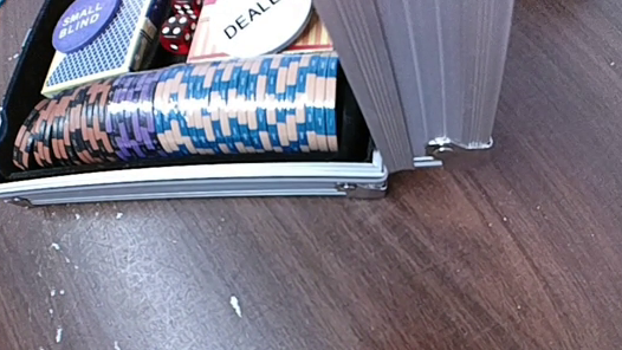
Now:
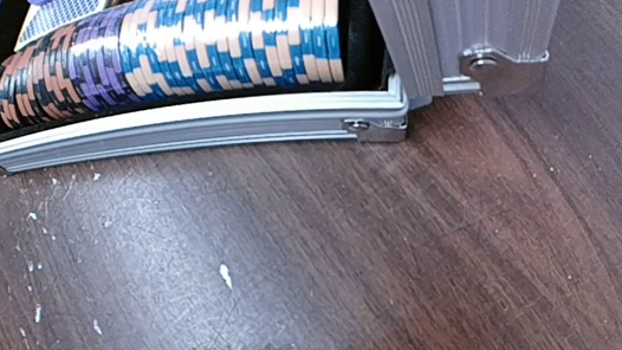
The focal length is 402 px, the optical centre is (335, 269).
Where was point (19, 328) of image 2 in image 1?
[38, 346]
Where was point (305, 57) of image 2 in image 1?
[308, 132]
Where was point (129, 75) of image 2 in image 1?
[160, 135]
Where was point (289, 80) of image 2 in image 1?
[294, 149]
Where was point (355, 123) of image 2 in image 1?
[345, 185]
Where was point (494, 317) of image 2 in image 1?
[456, 340]
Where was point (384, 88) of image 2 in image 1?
[369, 160]
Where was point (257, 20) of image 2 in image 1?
[271, 100]
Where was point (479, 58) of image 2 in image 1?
[440, 146]
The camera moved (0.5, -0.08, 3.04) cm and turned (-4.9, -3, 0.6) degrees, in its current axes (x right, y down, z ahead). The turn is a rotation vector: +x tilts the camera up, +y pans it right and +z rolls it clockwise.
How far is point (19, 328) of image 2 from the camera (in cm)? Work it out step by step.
In image 1: (38, 346)
Lens distortion: too large to triangulate
Depth ≈ 15.3 cm
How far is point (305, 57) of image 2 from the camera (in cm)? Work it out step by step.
In image 1: (308, 132)
Lens distortion: too large to triangulate
Depth ≈ 9.6 cm
